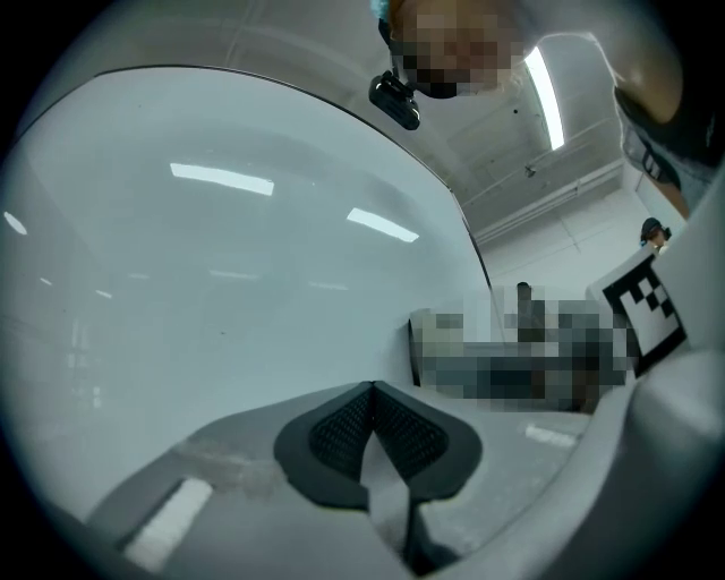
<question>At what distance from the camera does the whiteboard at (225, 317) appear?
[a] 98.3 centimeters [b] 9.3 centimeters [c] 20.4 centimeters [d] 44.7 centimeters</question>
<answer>[b]</answer>
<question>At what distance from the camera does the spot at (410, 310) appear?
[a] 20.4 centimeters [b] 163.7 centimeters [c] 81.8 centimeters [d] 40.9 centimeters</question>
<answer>[a]</answer>
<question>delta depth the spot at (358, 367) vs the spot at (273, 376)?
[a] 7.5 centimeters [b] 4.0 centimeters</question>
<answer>[b]</answer>
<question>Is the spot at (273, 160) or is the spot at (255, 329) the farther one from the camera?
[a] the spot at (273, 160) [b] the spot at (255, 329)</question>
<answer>[a]</answer>
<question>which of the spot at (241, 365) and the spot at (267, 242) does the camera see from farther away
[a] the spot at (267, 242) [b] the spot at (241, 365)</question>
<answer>[a]</answer>
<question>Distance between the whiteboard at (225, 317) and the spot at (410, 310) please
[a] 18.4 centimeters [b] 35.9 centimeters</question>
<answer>[a]</answer>
